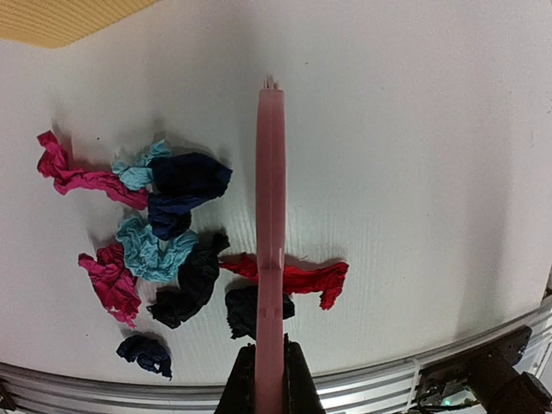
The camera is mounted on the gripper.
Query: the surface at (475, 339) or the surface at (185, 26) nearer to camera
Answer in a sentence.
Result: Depth-wise, of the surface at (475, 339) and the surface at (185, 26), the nearer is the surface at (185, 26).
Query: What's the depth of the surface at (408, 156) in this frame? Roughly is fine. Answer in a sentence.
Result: Along the camera's viewing axis, the surface at (408, 156) is 240 mm out.
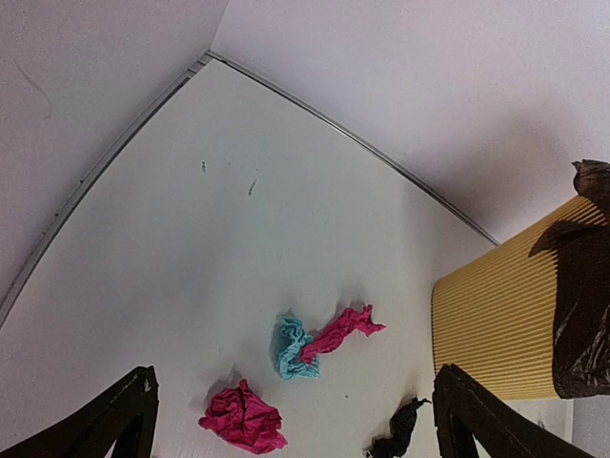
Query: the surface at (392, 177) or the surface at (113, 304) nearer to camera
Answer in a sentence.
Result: Depth-wise, of the surface at (392, 177) and the surface at (113, 304), the nearer is the surface at (113, 304).
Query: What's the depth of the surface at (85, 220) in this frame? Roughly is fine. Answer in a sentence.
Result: Along the camera's viewing axis, the surface at (85, 220) is 273 mm out.
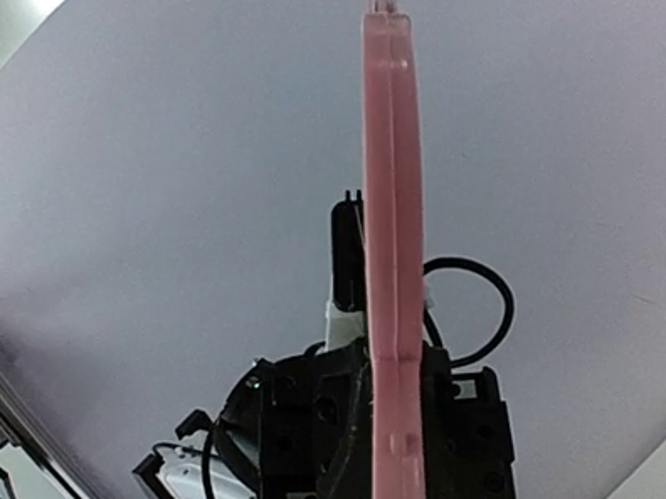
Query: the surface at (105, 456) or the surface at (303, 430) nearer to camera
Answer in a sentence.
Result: Depth-wise, of the surface at (105, 456) and the surface at (303, 430), the nearer is the surface at (303, 430).
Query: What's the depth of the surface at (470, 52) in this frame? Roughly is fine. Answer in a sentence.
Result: Along the camera's viewing axis, the surface at (470, 52) is 656 mm out.
